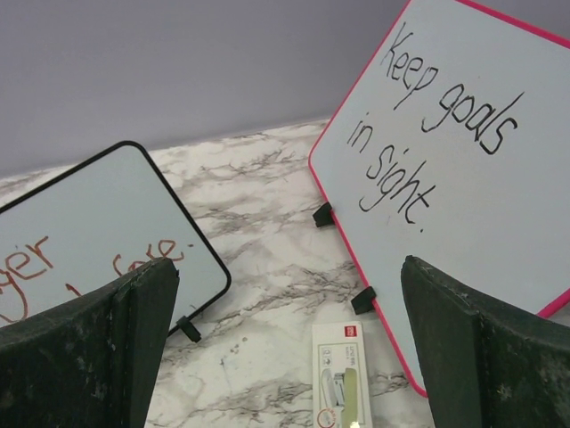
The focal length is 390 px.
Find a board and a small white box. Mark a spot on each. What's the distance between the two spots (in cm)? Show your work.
Board: at (494, 151), depth ≈ 34.7 cm
Small white box: at (339, 367), depth ≈ 37.9 cm
Gap in the image plane ≈ 24.7 cm
Depth gap = 37.9 - 34.7 = 3.2 cm
Distance = √(gap in the image plane² + depth gap²) = √(24.7² + 3.2²) = 24.9 cm
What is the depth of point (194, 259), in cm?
45.4
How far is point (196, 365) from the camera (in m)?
0.441
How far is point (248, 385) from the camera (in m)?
0.415
